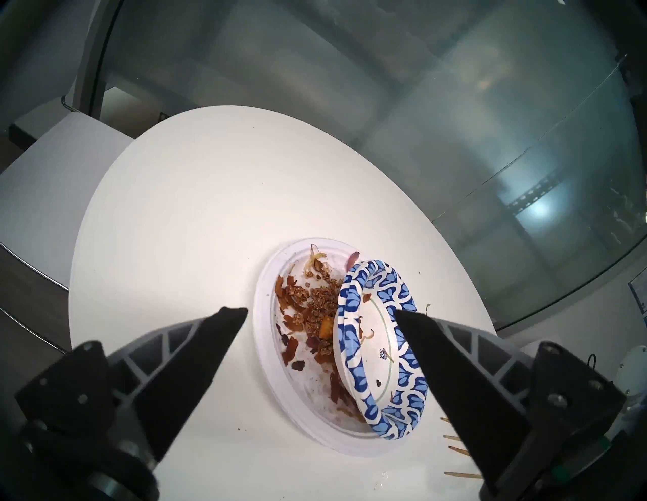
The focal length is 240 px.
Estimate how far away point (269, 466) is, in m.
0.169
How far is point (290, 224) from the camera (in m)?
0.351
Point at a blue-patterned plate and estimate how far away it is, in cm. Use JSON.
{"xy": [383, 376], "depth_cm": 28.3}
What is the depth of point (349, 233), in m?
0.441
